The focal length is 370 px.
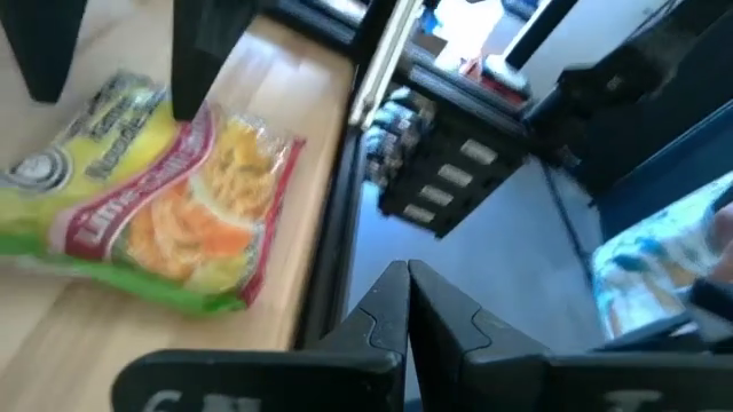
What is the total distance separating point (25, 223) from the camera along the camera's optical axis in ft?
0.445

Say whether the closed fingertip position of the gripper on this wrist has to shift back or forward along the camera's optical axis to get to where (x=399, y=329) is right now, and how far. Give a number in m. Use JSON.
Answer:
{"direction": "back", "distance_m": 0.044}

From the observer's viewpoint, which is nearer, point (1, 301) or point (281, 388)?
point (281, 388)

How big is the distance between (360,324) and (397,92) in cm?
40.4

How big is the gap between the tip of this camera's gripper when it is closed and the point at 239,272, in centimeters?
8.6

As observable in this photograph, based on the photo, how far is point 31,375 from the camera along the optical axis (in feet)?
0.435

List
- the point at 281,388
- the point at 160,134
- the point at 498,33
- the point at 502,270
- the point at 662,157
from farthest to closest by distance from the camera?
the point at 498,33 → the point at 662,157 → the point at 502,270 → the point at 160,134 → the point at 281,388

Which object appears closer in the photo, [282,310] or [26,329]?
[26,329]

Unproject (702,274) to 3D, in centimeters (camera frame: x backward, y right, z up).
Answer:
(-166.6, 151.3, -29.3)

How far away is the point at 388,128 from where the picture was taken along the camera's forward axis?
1.580 ft

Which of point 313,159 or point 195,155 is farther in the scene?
point 313,159

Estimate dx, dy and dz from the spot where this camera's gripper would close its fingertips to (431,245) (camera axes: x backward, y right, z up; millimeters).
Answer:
(-1483, 253, -135)

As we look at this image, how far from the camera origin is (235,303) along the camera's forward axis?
0.161 metres

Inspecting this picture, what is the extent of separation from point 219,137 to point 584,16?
282.2 cm

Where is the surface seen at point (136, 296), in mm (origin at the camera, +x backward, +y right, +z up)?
(-164, -104, -39)

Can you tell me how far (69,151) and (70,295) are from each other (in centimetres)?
6.1

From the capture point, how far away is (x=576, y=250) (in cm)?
220.1

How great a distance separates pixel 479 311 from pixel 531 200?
8.083 ft

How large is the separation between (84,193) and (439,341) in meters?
0.153

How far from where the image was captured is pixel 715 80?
202.3 centimetres

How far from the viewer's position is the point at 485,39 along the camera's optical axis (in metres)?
2.711

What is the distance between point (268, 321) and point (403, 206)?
1.201 feet

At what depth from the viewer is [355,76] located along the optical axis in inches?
15.32

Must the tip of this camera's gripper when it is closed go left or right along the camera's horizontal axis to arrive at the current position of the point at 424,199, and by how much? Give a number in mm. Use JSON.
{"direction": "right", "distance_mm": 66}

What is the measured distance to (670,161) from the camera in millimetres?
2187

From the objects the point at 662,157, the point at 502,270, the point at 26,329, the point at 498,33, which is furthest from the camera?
the point at 498,33

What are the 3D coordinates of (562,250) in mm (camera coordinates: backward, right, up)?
(-2117, 1109, -232)
